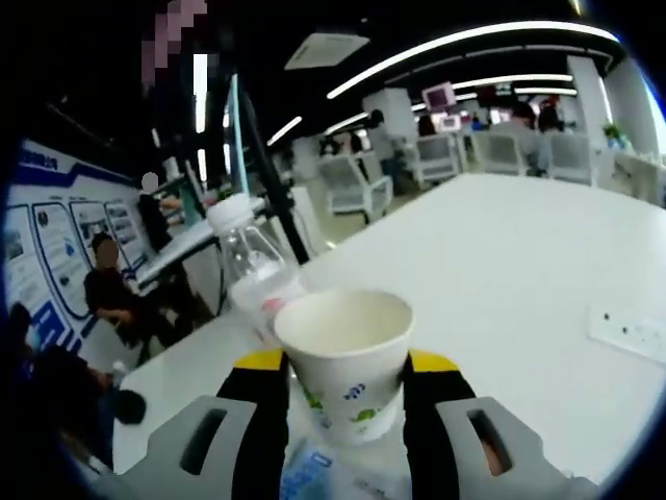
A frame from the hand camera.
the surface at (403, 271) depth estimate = 31.3cm
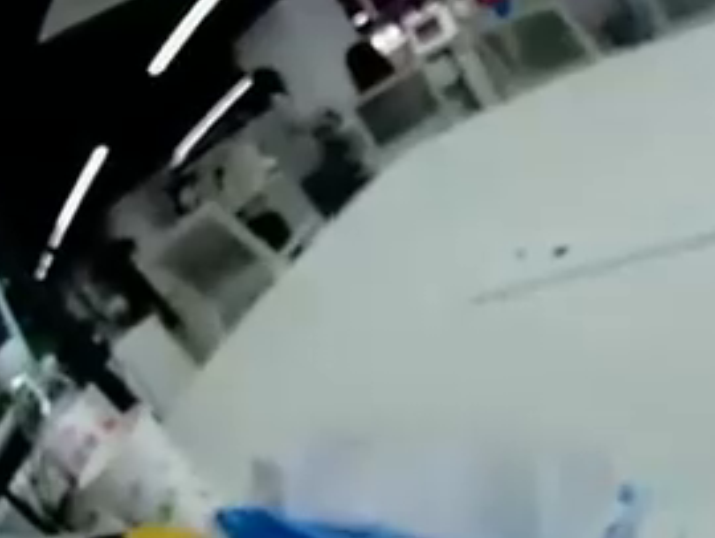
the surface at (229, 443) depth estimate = 42.7cm
